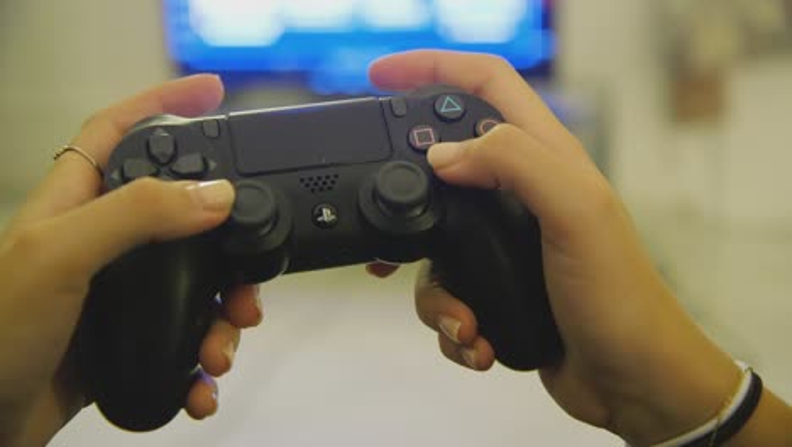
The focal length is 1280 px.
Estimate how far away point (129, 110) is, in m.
0.469
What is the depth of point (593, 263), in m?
0.412
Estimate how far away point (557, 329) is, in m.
0.431
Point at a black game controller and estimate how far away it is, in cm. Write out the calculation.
Position in the image: (307, 229)
Edge pixels: (93, 283), (510, 195)
Span in pixels = √((510 − 93)² + (283 − 195)²) = 426 px
Physical span ≈ 13.9 cm
Distance = focal length × physical span ÷ span in pixels = 1280 × 13.9 ÷ 426 = 41.8 cm
